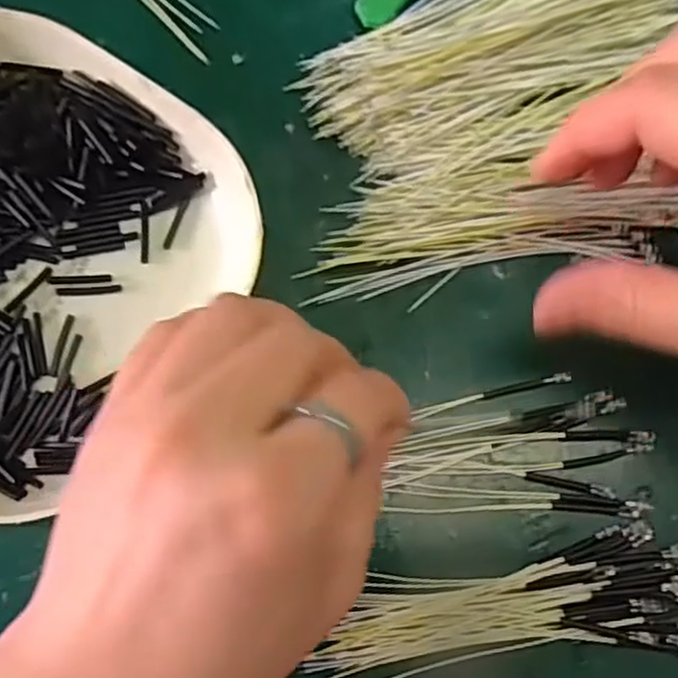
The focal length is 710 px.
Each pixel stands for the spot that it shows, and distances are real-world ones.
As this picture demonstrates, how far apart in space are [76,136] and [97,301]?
51mm

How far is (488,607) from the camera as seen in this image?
20.1 centimetres

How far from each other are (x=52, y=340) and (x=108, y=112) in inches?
2.90

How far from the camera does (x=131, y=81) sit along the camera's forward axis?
0.783 ft

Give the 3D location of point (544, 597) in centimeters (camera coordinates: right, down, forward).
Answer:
(6.3, 8.0, 20.3)

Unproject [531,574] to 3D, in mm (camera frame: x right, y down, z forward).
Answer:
(60, 74, 207)

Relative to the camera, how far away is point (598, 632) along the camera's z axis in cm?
20.0

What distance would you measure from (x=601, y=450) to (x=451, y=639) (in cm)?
7.6

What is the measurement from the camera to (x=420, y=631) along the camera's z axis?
0.202m

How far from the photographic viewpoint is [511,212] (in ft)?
0.774

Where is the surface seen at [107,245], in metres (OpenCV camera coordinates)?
(-0.074, -0.027, 0.242)

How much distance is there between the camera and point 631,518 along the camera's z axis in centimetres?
21.2

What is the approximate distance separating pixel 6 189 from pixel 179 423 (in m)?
0.132

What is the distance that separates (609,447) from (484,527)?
0.155 ft

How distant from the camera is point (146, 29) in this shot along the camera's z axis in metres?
0.264

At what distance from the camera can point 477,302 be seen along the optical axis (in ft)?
0.777

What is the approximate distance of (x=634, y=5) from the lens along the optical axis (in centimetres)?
24.8
